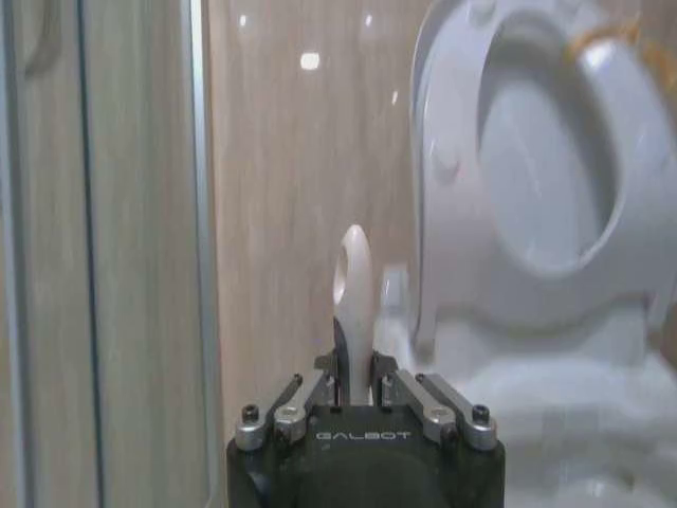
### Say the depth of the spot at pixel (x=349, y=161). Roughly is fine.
Around 0.77 m.

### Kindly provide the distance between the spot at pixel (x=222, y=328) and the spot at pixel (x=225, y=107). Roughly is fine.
Around 0.36 m.

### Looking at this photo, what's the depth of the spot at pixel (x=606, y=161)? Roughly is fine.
Around 0.49 m.

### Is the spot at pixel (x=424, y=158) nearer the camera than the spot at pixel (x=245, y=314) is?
Yes.

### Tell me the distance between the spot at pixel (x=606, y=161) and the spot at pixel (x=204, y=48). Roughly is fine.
Around 0.76 m.

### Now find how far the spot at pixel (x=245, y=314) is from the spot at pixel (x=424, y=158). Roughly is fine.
Around 0.45 m.

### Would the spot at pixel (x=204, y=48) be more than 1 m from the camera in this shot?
No.

